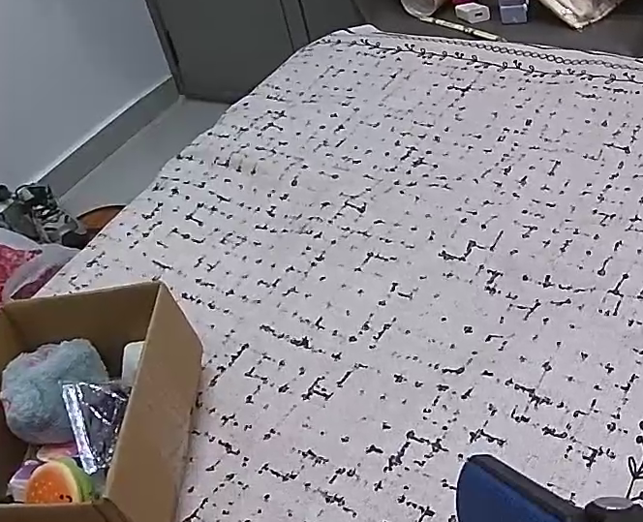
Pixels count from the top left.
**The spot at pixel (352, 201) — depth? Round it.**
~27 inches

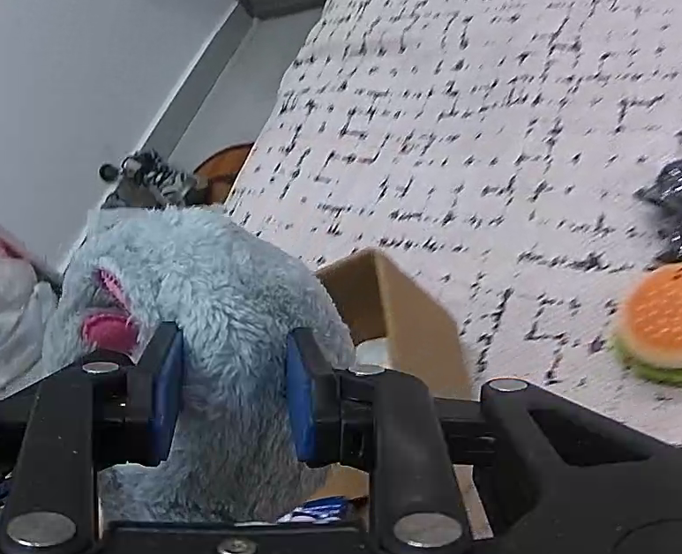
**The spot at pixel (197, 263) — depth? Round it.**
~6 inches

